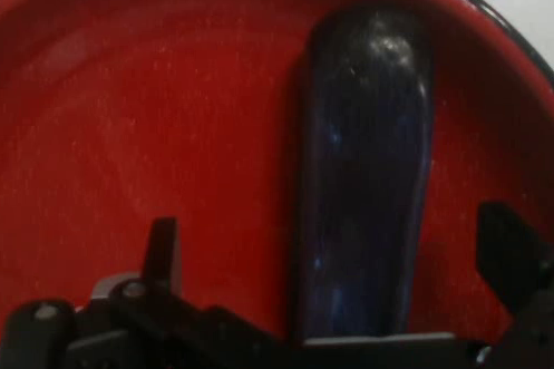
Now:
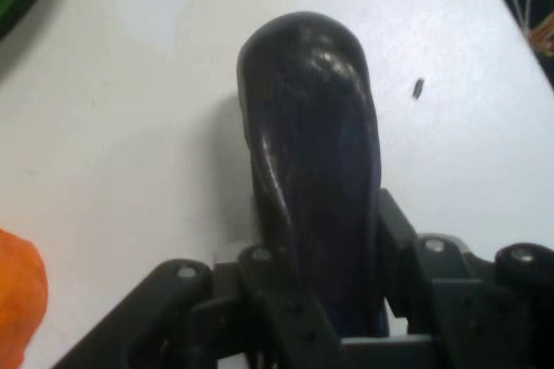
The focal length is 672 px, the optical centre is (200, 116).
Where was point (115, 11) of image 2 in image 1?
out of view
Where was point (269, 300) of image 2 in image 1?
on the gripper
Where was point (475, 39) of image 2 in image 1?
out of view
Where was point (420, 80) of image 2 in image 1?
out of view
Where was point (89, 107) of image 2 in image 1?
out of view
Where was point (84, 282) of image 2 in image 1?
out of view
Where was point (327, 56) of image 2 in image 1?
moved
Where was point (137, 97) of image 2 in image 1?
out of view
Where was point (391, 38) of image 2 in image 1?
out of view
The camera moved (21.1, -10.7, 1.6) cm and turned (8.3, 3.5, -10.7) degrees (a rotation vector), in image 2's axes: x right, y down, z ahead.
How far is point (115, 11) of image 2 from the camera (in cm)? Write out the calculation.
Same point in image 1: out of view, so can't triangulate
Depth by eye ≈ 24.8 cm
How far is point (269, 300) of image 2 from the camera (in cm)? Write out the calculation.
Same point in image 1: it moves with the camera, so can't triangulate
Depth by eye ≈ 11.5 cm
